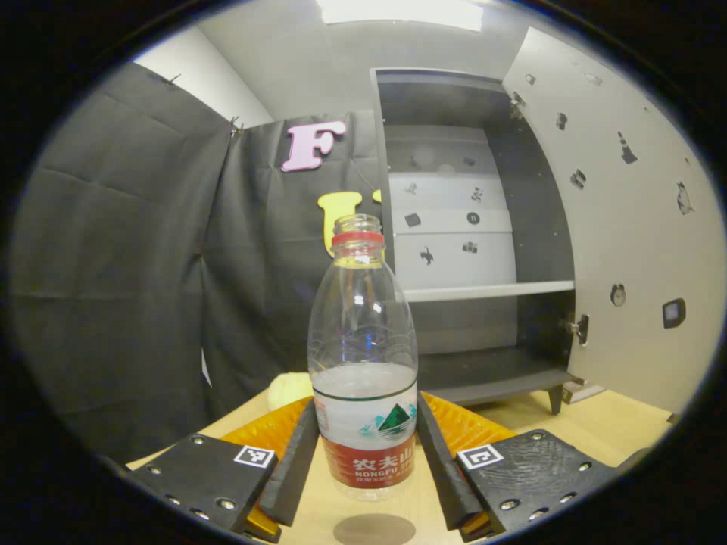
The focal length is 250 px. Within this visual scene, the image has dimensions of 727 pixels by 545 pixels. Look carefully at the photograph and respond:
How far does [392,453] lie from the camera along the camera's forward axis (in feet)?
0.293

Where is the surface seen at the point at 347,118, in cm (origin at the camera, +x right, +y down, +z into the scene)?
(-8.8, -90.5, 101.4)

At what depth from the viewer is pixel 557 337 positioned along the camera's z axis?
0.397 meters

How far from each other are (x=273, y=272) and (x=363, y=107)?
93.44 inches

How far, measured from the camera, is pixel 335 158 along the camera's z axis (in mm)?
952

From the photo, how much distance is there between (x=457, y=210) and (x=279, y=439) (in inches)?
29.09

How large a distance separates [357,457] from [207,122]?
57.67 inches

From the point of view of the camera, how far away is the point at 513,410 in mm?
424

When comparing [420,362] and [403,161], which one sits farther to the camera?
[403,161]

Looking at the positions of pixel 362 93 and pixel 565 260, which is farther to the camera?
pixel 362 93

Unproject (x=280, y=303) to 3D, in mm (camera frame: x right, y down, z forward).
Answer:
(-309, 132, 858)

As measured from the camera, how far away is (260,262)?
0.881m

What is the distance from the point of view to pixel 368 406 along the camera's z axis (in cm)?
9.1

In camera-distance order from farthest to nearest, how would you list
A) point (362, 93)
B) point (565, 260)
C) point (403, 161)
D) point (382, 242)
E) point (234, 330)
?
point (362, 93), point (234, 330), point (403, 161), point (565, 260), point (382, 242)

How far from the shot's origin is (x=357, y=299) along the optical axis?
109 millimetres

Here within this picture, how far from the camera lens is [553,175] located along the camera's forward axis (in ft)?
1.242

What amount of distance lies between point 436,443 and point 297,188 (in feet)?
3.340

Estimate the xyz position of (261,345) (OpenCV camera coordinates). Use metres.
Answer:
(-0.402, 0.324, 0.853)

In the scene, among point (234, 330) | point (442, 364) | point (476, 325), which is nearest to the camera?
point (442, 364)

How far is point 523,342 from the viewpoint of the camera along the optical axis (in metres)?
0.556

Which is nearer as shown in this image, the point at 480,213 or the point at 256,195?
the point at 480,213

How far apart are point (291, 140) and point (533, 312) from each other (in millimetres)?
1264

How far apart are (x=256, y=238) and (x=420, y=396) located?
931mm
